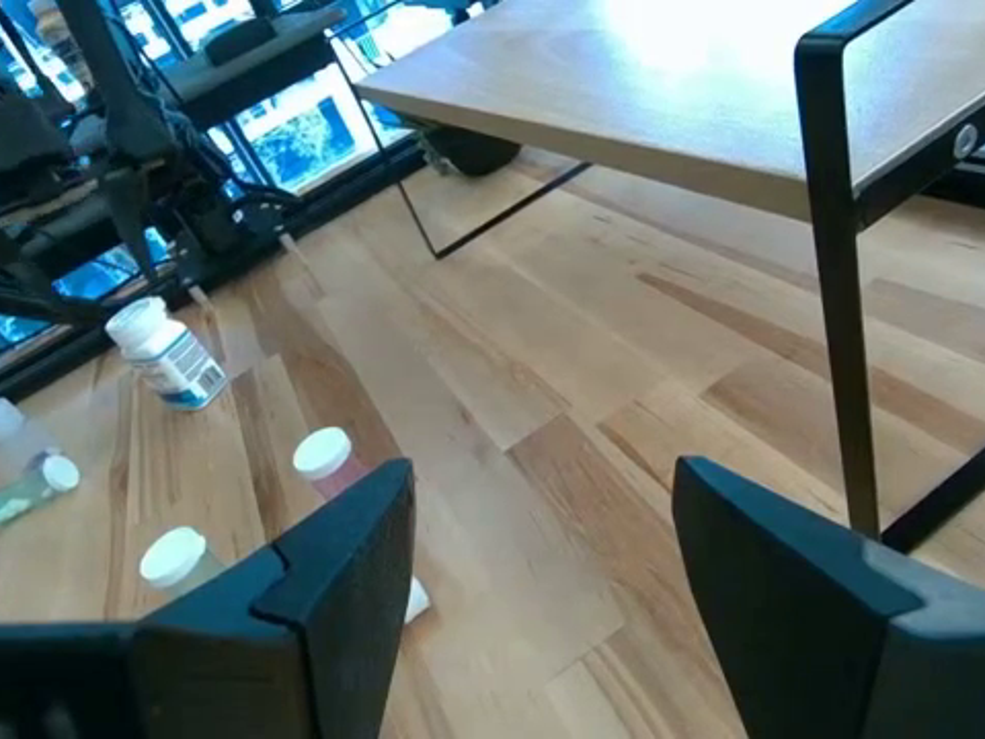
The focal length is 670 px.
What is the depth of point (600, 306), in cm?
41.4
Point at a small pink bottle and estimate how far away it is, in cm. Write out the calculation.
Location: (325, 460)
Edge pixels: (305, 477), (352, 444)
Size in the image = sqrt((352 - 305)^2 + (477 - 444)^2) = 57 px
Physical size ≈ 2.5 cm
Distance from the camera = focal length * physical size / size in the image = 670 * 2.5 / 57 = 29.4 cm
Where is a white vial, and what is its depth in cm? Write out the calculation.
Location: (165, 352)
Edge pixels: (127, 307), (207, 403)
Size in the image = sqrt((207 - 127)^2 + (403 - 307)^2) = 125 px
Physical size ≈ 9.1 cm
Distance from the camera = focal length * physical size / size in the image = 670 * 9.1 / 125 = 48.8 cm
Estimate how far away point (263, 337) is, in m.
0.563
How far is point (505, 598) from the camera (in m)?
0.278
